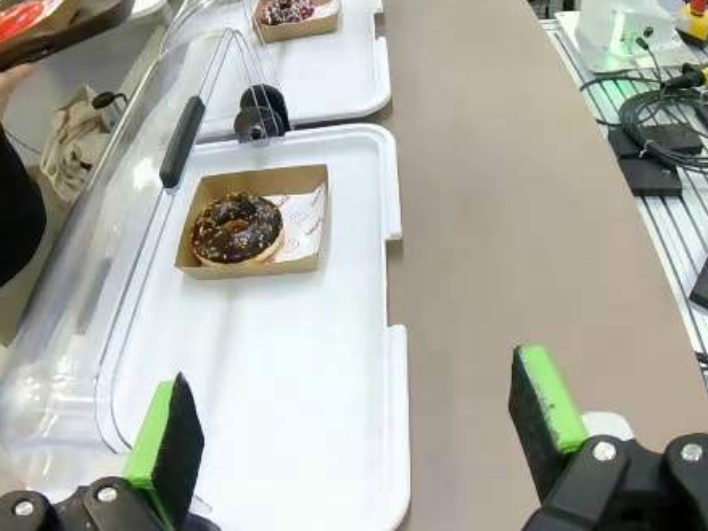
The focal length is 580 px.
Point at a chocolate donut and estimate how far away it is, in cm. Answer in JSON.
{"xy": [237, 229], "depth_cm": 57.1}
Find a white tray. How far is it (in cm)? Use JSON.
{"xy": [290, 358], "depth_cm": 48.1}
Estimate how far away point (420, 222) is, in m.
0.568
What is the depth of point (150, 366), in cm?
50.4
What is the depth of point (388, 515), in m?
0.350
